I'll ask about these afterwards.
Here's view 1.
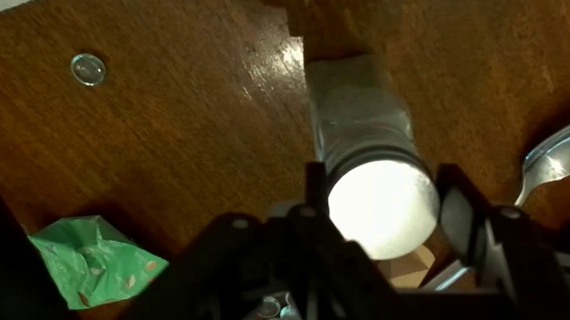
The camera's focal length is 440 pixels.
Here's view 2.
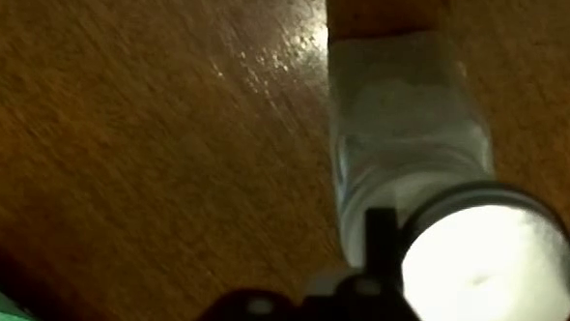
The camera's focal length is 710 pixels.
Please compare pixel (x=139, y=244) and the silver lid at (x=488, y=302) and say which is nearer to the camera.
silver lid at (x=488, y=302)

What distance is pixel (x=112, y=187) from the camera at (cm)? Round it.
29

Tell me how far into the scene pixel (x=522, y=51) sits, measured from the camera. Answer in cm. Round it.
25

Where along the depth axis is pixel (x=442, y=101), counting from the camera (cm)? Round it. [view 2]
20

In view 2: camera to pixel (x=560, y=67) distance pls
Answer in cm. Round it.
26

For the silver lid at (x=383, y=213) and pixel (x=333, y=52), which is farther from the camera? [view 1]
pixel (x=333, y=52)

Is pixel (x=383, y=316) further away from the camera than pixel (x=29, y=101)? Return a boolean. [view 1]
False

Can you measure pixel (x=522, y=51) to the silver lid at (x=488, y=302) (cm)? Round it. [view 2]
13

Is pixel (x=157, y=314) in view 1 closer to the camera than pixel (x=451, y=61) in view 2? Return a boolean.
True

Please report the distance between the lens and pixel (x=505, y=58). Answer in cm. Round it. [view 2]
25

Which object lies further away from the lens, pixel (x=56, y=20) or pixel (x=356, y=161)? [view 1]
pixel (x=56, y=20)

